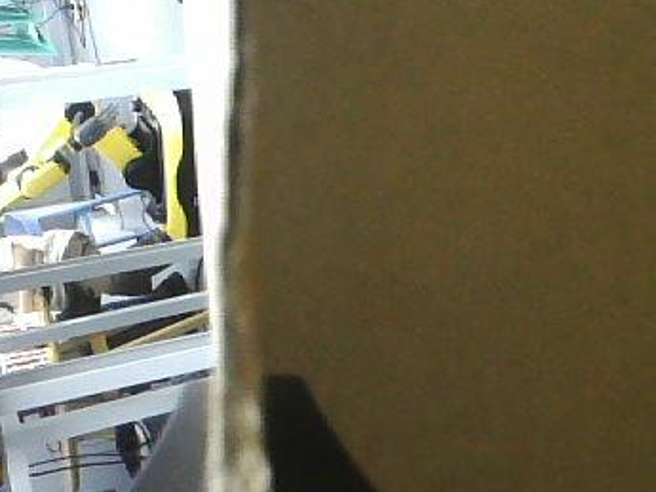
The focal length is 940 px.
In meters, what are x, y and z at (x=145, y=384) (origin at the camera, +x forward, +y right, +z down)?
(1.671, -0.326, 0.249)

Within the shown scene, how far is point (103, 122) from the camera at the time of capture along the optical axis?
274.4cm

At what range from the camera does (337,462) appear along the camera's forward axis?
0.09 m

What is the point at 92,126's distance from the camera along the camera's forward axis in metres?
2.70

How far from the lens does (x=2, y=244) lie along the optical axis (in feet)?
10.02

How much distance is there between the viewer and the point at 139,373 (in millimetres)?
1623

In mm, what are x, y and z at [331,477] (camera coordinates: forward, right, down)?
(91, 0, 22)

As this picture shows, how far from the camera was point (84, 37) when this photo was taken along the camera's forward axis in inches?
137.57

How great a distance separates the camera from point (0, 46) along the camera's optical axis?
2797 mm

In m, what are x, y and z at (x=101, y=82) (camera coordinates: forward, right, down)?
(1.497, -0.368, -0.267)

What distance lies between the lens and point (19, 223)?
3078 millimetres

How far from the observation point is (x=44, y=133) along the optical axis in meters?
2.77
